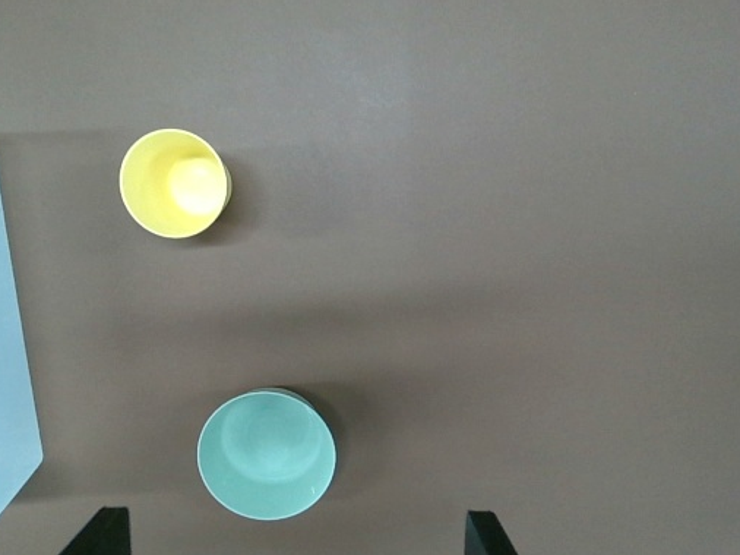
d(the yellow cup at x=174, y=174, the mint-green bowl at x=265, y=444):
26.0 centimetres
depth to the yellow cup at x=174, y=174:
47.6 centimetres
true width of the mint-green bowl at x=265, y=444:
11.9 centimetres
